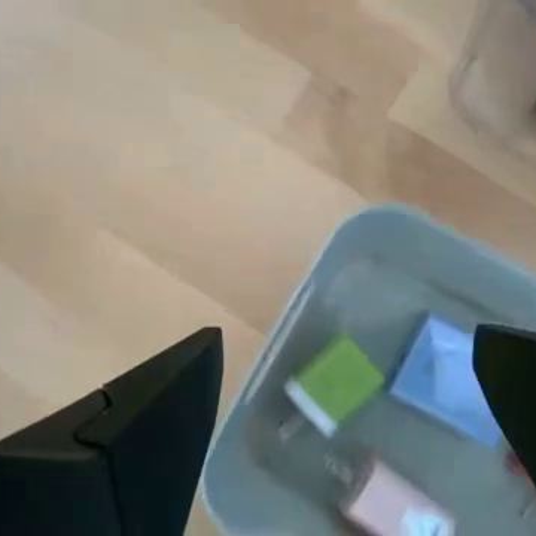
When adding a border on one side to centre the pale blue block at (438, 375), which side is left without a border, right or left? left
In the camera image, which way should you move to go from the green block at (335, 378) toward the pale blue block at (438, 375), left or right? right
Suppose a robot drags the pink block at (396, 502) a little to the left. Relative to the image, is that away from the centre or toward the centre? toward the centre
